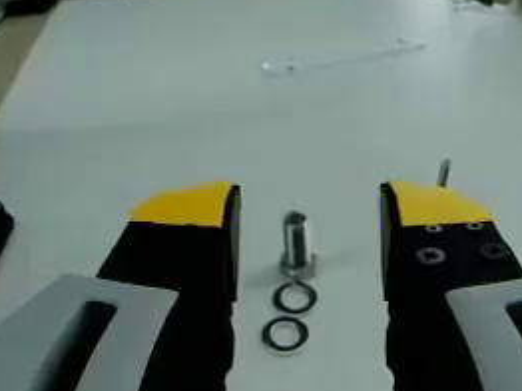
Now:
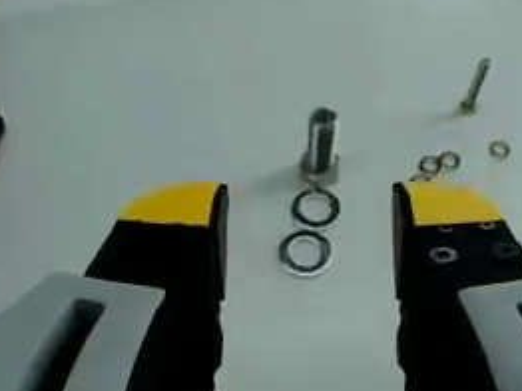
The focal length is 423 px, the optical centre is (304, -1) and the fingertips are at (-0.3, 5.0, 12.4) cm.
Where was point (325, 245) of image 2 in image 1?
[303, 329]
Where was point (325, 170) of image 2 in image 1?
[303, 266]
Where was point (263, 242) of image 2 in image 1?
[248, 327]
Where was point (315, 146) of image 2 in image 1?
[291, 245]
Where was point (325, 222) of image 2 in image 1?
[304, 309]
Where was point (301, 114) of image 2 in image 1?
[283, 220]
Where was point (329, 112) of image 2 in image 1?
[300, 215]
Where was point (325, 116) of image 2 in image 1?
[297, 218]
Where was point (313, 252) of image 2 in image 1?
[293, 334]
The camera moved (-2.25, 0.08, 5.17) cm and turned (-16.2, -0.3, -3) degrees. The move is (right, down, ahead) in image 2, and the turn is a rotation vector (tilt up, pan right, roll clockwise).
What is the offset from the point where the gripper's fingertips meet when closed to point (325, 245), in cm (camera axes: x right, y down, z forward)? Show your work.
Same point in image 1: (303, 329)
Lens distortion: too large to triangulate
Depth by eye ≈ 25.3 cm
Right of the camera ≈ 1.5 cm
Down from the camera ≈ 16.8 cm
From the fingertips = (right, down, depth) - fingertips = (1.5, 16.8, 25.3) - (-0.3, 5.0, 12.4) = (1.8, 11.8, 12.9) cm
Between the fingers? no
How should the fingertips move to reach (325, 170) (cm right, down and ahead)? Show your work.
Same point in image 1: (303, 266)
Lens distortion: too large to triangulate
Depth by eye ≈ 29.2 cm
Right of the camera ≈ 1.6 cm
Down from the camera ≈ 12.6 cm
From the fingertips = (right, down, depth) - fingertips = (1.6, 12.6, 29.2) - (-0.3, 5.0, 12.4) = (1.9, 7.6, 16.8) cm
Between the fingers? no
